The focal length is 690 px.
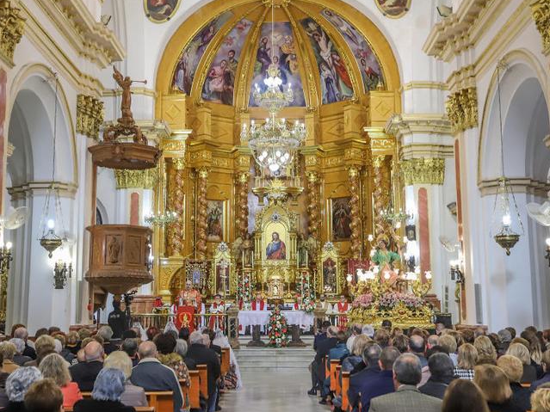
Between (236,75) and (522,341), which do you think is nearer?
(522,341)

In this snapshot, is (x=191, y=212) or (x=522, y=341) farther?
(x=191, y=212)

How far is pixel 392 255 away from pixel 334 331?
747 cm

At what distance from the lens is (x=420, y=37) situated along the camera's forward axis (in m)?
19.6

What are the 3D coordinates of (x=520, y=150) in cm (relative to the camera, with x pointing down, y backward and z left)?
(-102, -1289, -447)

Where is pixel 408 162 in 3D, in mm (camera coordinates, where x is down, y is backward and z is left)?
(-1159, -18857, -3587)

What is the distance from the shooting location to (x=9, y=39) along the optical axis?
9.64m

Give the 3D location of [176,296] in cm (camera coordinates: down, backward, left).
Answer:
(274, -2083, 297)

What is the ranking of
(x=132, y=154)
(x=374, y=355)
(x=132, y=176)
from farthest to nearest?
1. (x=132, y=176)
2. (x=132, y=154)
3. (x=374, y=355)

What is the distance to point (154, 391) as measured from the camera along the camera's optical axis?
5826mm

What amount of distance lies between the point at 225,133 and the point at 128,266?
1272 centimetres

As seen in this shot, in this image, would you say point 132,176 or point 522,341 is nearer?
point 522,341

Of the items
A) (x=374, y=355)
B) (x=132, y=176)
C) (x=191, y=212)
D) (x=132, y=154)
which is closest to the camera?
(x=374, y=355)

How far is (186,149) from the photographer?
22030mm

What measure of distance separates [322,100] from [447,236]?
7723 mm

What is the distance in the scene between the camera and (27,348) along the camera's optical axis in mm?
8082

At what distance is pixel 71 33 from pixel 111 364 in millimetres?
8900

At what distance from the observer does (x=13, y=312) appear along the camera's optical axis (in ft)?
40.3

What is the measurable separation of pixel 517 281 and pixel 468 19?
196 inches

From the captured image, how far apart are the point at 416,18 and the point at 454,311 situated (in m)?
8.20

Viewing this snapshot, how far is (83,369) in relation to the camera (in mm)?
5812

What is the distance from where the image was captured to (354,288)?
65.3 ft

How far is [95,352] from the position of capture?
584 centimetres
